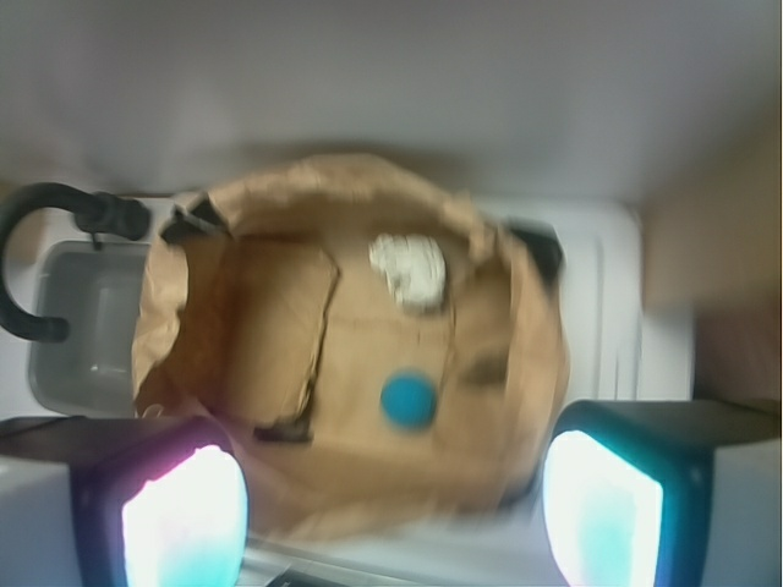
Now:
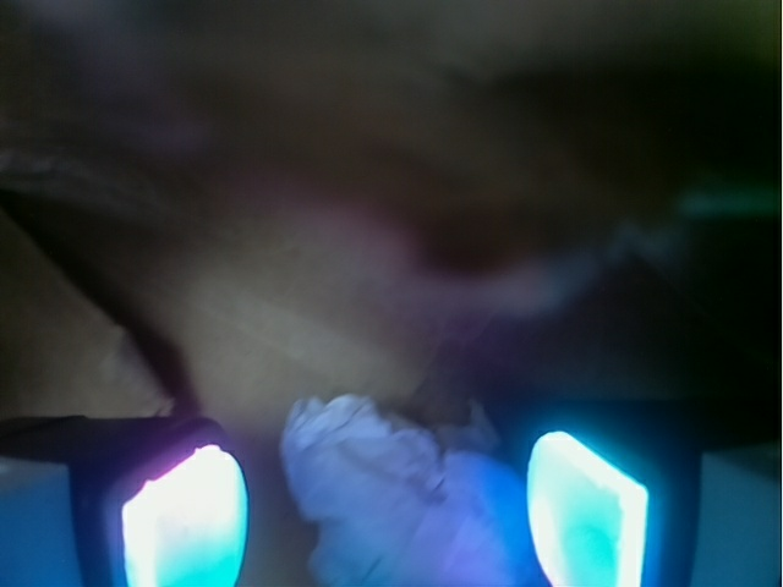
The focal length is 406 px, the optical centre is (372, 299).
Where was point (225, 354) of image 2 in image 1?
[344, 253]
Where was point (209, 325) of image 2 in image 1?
[337, 247]
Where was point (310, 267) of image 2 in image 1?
[360, 220]
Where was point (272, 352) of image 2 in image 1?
[358, 247]
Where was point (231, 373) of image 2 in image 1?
[348, 258]
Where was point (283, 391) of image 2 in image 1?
[365, 257]
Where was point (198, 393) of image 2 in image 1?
[340, 267]
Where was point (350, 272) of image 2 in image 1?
[372, 217]
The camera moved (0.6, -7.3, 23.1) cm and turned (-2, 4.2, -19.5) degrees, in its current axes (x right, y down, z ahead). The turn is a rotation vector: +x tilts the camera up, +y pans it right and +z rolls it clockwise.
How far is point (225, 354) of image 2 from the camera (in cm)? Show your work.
In image 1: (344, 253)
Lens distortion: small
With the camera's turn undone = (344, 253) rotated by (2, -4.2, 19.5) degrees = (334, 227)
Disparity in y = 227 - 354 = -127 px
Pixels from centre = 227 - 299 = -72 px
Depth = (focal length * move down - pixels from centre * move ahead) / disparity = (406 * (-7.3) - (-72) * 23.1) / (-127) = (-2963.8 - (-1663.2)) / (-127) = -1300.6 / (-127) = 10.2 cm
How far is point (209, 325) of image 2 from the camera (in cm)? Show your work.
In image 1: (337, 247)
Lens distortion: small
With the camera's turn undone = (337, 247) rotated by (2, -4.2, 19.5) degrees = (329, 218)
Disparity in x = 329 - 209 = 120 px
Pixels from centre = 329 - 372 = -43 px
Depth = (focal length * move right - pixels from centre * move ahead) / disparity = (406 * 0.6 - (-43) * 23.1) / 120 = (243.6 - (-993.3)) / 120 = 1236.9 / 120 = 10.3 cm
